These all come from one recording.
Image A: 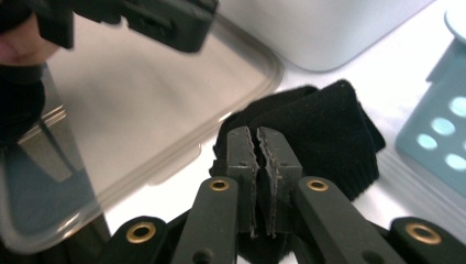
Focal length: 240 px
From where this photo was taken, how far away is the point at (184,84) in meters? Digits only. 0.208
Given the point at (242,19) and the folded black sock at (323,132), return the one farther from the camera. point at (242,19)
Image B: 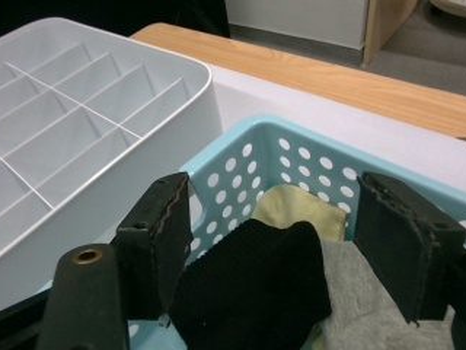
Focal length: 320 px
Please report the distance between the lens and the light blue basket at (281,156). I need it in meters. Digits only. 0.207
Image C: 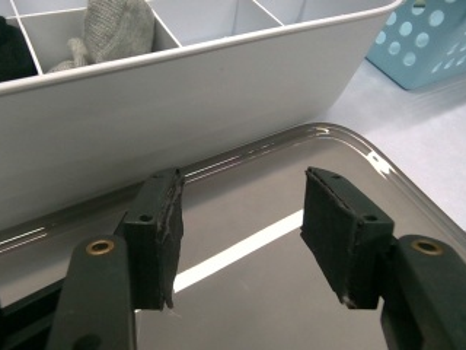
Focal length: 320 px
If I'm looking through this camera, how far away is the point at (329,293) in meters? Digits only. 0.145
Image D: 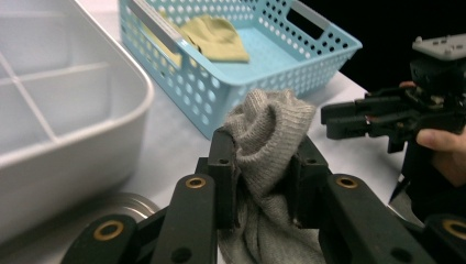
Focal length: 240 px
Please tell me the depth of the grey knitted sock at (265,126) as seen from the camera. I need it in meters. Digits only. 0.083
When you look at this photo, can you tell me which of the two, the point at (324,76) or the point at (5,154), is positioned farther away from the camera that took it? point at (324,76)
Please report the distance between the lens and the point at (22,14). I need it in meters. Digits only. 0.194
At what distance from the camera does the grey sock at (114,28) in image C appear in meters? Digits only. 0.134
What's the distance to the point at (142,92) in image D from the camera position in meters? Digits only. 0.164
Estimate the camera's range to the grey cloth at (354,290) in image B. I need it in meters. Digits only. 0.164
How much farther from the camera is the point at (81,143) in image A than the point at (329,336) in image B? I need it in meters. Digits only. 0.043
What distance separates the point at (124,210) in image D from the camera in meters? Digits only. 0.171
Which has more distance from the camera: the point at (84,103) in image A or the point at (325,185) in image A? point at (84,103) in image A
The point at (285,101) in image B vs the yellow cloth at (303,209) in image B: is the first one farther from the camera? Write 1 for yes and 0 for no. 1
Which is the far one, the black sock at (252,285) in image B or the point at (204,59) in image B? point at (204,59) in image B
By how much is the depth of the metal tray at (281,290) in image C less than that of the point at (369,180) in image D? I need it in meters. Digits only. 0.142
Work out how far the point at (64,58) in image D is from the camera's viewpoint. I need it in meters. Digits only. 0.238
